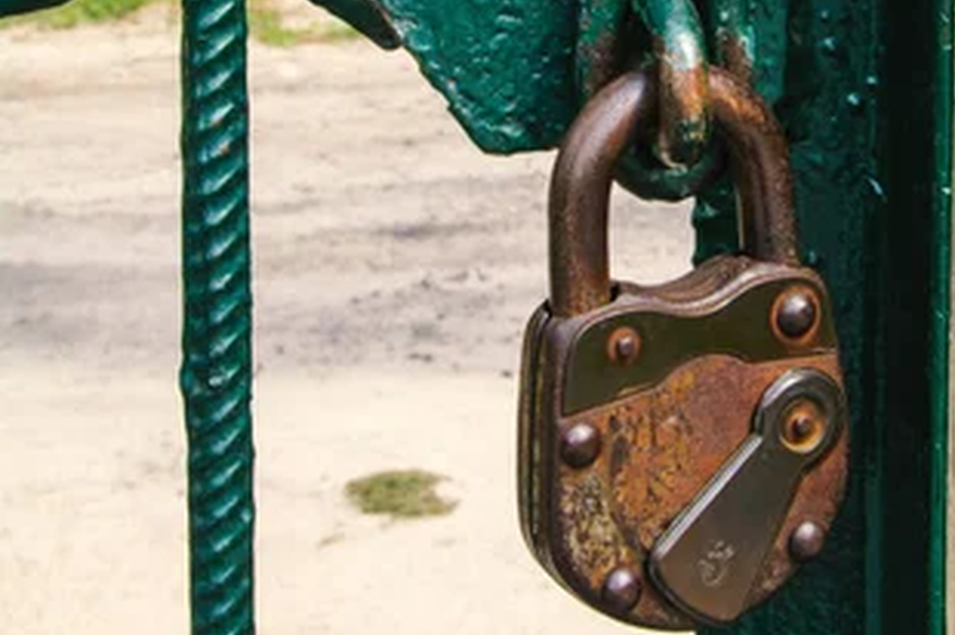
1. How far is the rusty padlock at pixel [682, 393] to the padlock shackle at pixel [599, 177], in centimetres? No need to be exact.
4 centimetres
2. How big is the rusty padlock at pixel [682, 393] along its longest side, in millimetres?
102 millimetres
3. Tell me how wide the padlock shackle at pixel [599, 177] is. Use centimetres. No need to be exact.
5 centimetres
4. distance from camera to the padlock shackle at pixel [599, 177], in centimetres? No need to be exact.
61 centimetres
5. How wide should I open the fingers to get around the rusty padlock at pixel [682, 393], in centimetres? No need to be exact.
6 centimetres
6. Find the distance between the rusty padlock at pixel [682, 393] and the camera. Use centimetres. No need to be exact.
61 centimetres
